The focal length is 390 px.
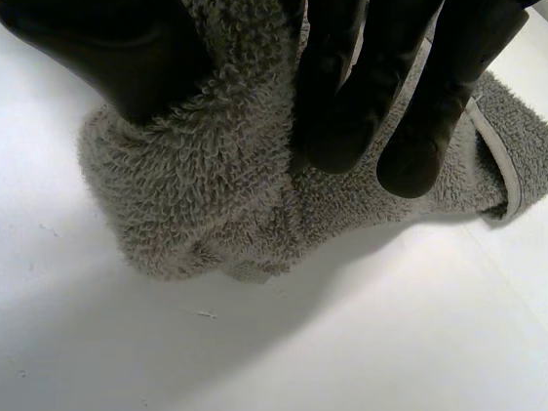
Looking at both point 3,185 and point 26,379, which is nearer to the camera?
point 26,379

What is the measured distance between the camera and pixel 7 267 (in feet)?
0.68

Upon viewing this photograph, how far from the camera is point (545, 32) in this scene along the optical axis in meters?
0.56

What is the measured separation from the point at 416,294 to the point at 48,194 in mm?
234

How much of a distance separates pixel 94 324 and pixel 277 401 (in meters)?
0.10

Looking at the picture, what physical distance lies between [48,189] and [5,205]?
23 millimetres

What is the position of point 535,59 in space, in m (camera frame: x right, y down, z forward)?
(0.343, -0.192, 0.488)

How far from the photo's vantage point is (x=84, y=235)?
0.739 feet

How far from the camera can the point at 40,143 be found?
24.3 cm

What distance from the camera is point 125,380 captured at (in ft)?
0.65

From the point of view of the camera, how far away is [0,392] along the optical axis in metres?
0.18

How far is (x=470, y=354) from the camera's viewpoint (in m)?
0.23

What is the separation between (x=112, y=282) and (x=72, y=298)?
0.02 meters

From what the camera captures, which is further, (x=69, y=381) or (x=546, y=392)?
(x=546, y=392)

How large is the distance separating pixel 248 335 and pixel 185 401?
0.148ft

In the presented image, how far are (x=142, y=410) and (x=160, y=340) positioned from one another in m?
0.03

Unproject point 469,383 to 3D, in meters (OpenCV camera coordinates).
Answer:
(0.118, 0.107, 0.227)

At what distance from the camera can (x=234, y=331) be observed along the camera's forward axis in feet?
0.70

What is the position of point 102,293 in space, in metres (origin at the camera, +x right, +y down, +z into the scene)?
(-0.094, 0.048, 0.213)

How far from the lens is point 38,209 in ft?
0.74
